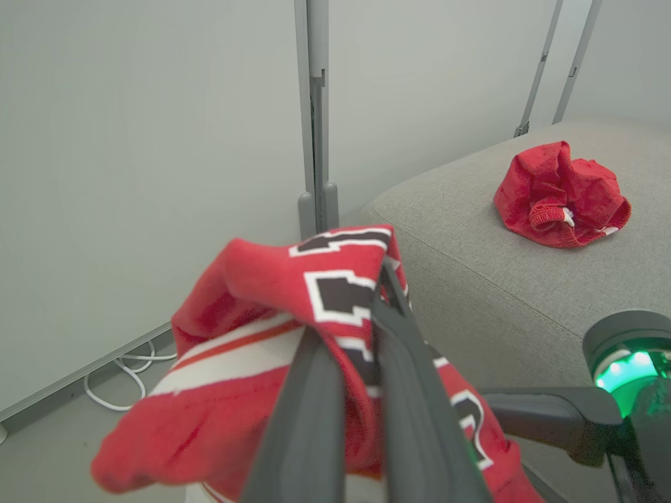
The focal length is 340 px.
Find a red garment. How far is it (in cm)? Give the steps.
Pixel: (563, 205)
Edge pixels: (508, 171), (621, 227)
Apparent size = sqrt((621 - 508)^2 + (227 - 171)^2) = 126 px
True size: about 17.4 cm
Distance = focal length * true size / apparent size = 340 * 17.4 / 126 = 47.0 cm
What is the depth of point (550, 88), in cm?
137.3
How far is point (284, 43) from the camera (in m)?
0.611
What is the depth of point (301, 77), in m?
0.667
